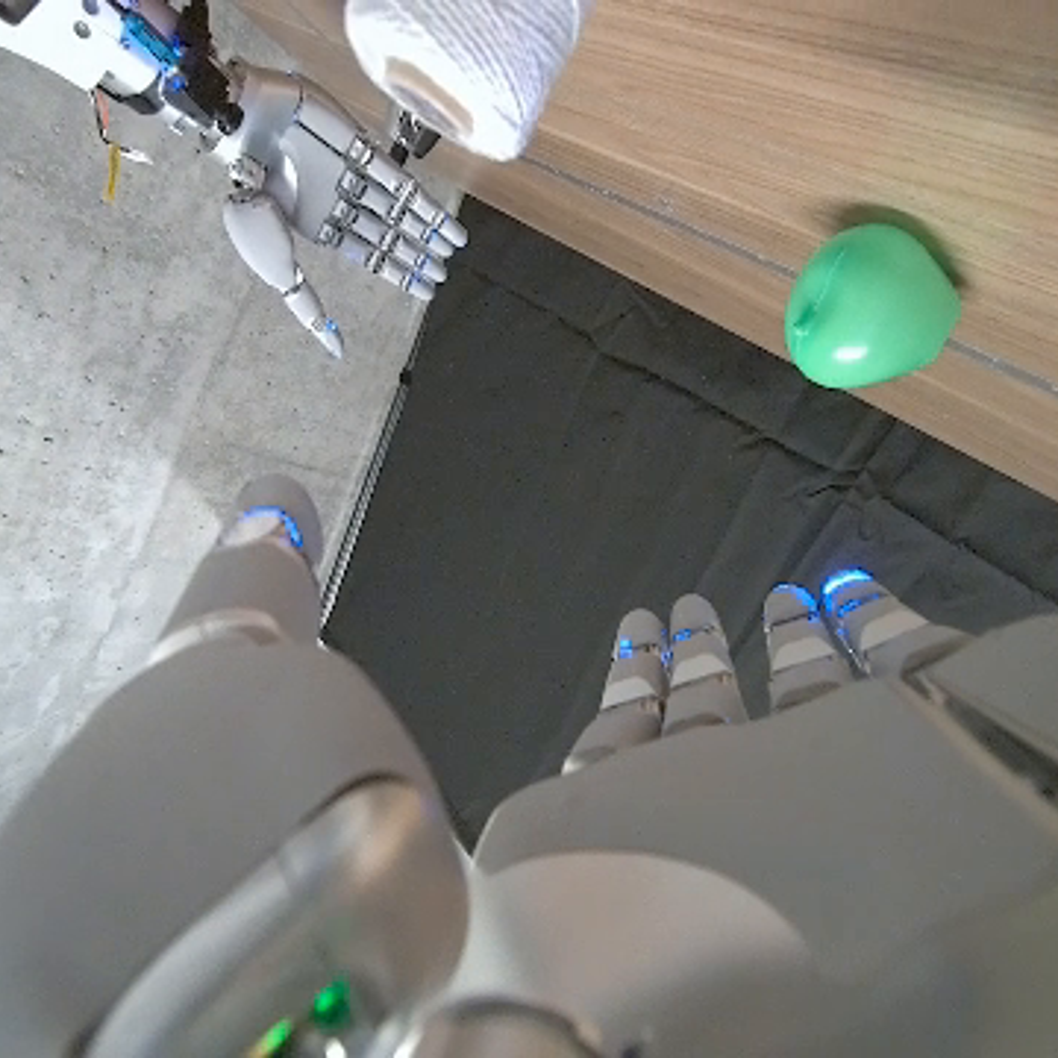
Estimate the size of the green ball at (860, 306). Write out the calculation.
Physical span ≈ 7.1 cm
Edges: (813, 259), (919, 365)
Apparent span = √((919 - 813)² + (365 - 259)²) = 150 px
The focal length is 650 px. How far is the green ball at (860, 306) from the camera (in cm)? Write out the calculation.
Depth = focal length · physical span / apparent span = 650 · 7.1 / 150 = 30.8 cm
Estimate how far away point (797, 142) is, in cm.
29.8
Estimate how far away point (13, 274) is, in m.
0.78
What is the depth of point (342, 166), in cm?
50.2
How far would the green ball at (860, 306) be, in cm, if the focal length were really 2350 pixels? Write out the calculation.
Depth = focal length · physical span / apparent span = 2350 · 7.1 / 150 = 111.2 cm
